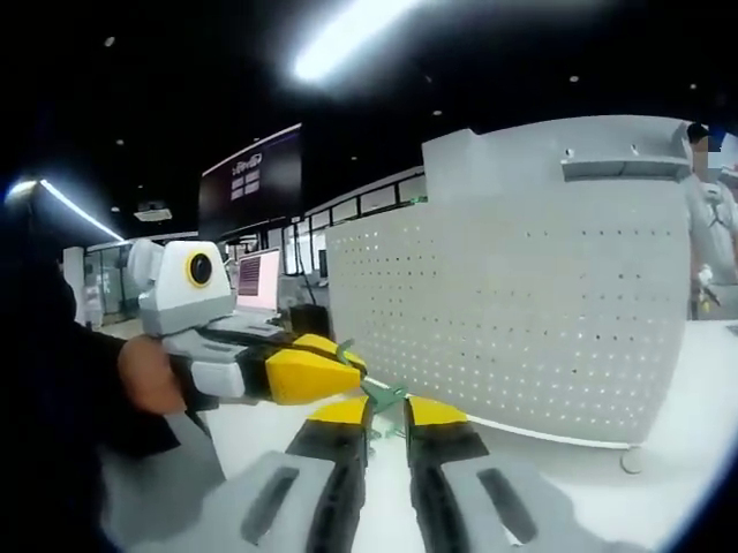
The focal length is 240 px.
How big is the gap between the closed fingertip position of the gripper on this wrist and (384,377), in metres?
0.41

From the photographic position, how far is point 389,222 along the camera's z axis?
1.446ft

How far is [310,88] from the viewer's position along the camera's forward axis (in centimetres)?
172.4

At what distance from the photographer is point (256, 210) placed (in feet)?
2.39

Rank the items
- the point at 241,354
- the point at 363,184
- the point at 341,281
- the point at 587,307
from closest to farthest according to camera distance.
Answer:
the point at 241,354 < the point at 587,307 < the point at 341,281 < the point at 363,184

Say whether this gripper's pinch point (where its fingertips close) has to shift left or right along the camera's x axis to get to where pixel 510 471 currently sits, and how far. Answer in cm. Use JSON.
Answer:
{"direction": "right", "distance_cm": 2.5}

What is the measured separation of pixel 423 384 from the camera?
43.1cm

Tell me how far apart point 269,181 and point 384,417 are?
2.506 ft

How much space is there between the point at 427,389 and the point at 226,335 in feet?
1.26

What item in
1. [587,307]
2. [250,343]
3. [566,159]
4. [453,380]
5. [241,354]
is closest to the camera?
[241,354]

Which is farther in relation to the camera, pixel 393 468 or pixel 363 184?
pixel 363 184

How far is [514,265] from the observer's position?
11.42 inches

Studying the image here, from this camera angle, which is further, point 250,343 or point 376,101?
point 376,101

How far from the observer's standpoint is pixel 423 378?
16.88 inches

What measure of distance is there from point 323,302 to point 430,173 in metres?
2.14

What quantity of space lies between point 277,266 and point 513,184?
263.3 cm

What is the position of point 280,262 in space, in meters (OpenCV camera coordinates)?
(-0.367, -0.076, 0.818)

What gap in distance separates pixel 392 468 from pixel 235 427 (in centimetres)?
30.1

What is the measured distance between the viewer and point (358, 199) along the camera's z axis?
475.8 centimetres

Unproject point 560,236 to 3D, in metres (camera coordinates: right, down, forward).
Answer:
(0.219, -0.057, 0.239)

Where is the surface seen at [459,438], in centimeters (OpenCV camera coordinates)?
(2.9, 5.8, 7.5)

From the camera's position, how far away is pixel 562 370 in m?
0.25

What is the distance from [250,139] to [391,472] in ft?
11.07

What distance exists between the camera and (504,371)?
0.31m

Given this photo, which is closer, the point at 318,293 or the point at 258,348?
the point at 258,348

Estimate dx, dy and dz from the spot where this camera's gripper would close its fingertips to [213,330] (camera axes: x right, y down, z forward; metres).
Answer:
(-0.131, -0.022, 0.013)

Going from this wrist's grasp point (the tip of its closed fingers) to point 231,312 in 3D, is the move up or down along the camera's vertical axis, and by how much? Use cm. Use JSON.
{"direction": "up", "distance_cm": 3.1}
